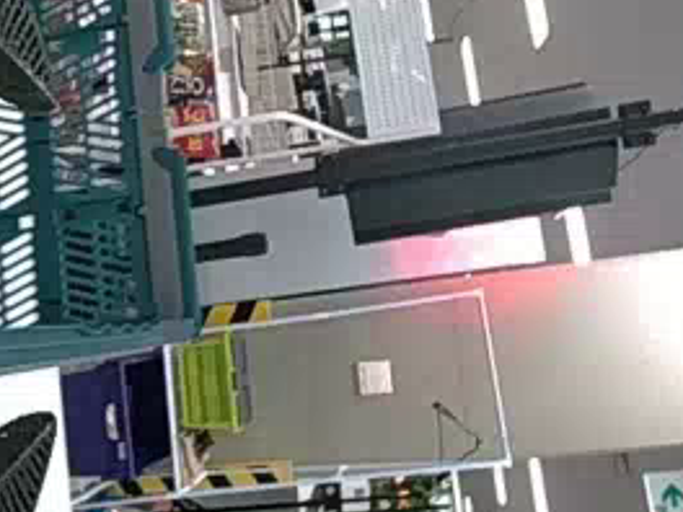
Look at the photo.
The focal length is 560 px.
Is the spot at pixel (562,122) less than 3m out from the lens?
Yes
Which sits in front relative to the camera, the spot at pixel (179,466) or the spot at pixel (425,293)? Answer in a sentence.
Comparing the spot at pixel (179,466) and the spot at pixel (425,293), the smaller distance from the camera belongs to the spot at pixel (179,466).
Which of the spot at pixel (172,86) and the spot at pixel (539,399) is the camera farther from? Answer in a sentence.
Out of the spot at pixel (172,86) and the spot at pixel (539,399), the one further from the camera is the spot at pixel (539,399).
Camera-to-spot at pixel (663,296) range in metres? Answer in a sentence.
The spot at pixel (663,296) is at a depth of 2.2m.
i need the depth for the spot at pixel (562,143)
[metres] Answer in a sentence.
The spot at pixel (562,143) lies at roughly 1.5m from the camera.
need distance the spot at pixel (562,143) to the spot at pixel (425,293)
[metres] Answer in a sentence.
Going straight from the spot at pixel (562,143) to the spot at pixel (425,293) covers 0.9m.
